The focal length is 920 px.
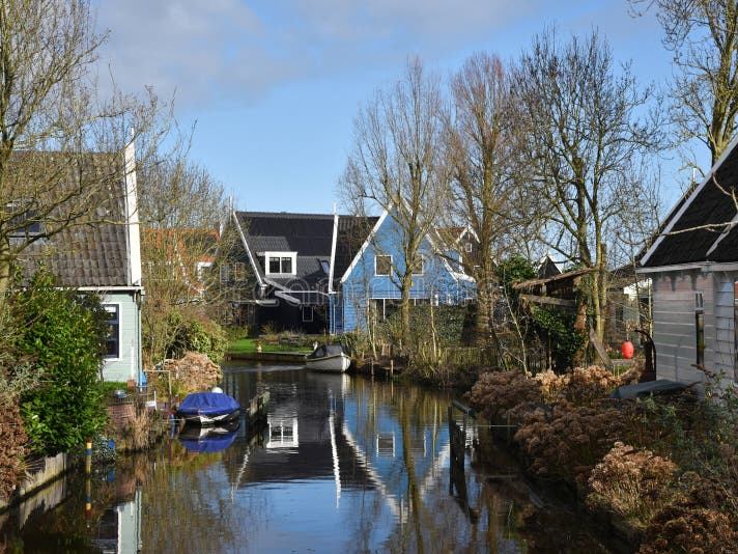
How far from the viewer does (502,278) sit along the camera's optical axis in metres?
33.0

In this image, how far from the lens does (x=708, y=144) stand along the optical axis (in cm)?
2770

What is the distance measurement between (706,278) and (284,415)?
1591cm

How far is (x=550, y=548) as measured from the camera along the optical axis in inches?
547

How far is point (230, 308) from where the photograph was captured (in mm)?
52430

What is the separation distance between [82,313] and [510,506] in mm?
9923

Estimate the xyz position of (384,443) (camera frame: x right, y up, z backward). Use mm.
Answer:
(398, -4414, -24523)

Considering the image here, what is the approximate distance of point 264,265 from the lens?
65094mm

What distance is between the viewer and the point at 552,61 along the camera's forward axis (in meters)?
30.6

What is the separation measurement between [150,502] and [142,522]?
55.8 inches

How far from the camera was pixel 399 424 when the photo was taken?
91.0 ft

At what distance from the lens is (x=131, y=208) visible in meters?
28.6

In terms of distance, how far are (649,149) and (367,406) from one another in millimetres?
12784

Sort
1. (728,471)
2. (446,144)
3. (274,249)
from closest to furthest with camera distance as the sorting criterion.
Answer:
1. (728,471)
2. (446,144)
3. (274,249)

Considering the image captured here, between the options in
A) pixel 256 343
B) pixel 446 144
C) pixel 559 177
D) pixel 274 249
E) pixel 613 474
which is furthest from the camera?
pixel 274 249

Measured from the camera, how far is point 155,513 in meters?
16.3

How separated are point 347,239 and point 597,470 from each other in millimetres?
46110

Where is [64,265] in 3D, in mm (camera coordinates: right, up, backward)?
(-9121, 358, -27583)

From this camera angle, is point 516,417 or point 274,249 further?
point 274,249

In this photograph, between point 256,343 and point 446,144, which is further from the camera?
point 256,343

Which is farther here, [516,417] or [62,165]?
[516,417]

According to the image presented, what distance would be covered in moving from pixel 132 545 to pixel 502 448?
434 inches

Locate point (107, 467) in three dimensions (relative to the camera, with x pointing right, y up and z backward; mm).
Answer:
(-5705, -4146, -20066)
